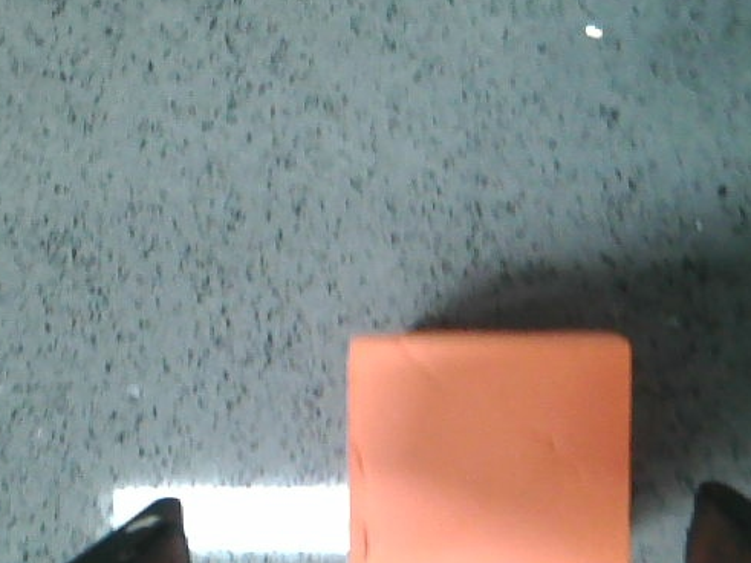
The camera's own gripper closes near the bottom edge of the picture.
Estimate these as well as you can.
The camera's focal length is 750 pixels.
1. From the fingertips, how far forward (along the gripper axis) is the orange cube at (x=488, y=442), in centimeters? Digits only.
4.7
